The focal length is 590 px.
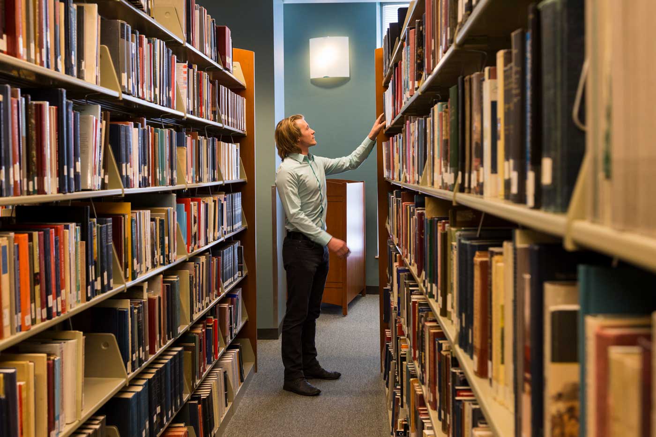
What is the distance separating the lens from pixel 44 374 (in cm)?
147

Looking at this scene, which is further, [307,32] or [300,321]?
[307,32]

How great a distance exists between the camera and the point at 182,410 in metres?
2.70

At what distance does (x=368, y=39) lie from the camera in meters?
6.39

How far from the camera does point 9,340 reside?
1.30 meters

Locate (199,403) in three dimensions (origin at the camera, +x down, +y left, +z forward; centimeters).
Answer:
(87, 61, 276)

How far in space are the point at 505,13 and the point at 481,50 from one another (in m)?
0.30

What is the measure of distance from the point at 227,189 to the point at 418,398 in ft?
7.81

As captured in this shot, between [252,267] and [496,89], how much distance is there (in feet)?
10.4

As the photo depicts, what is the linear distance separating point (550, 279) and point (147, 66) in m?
1.95

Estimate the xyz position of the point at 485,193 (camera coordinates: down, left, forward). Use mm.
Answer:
(-46, -293, 1086)

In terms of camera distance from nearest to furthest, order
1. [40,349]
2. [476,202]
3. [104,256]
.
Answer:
1. [476,202]
2. [40,349]
3. [104,256]

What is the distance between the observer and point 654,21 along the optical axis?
0.47m

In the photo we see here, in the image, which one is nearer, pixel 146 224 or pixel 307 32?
pixel 146 224

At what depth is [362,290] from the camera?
6.41m

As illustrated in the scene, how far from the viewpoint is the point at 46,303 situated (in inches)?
59.0

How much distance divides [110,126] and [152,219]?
1.57ft

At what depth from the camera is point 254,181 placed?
160 inches

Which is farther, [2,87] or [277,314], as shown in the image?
[277,314]

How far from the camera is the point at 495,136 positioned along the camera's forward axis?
3.39 feet

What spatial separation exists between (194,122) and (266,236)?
6.41 ft

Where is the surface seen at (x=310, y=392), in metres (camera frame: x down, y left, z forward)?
(1.07, 0.11, 3.59)

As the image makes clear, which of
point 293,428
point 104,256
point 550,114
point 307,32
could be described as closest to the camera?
point 550,114
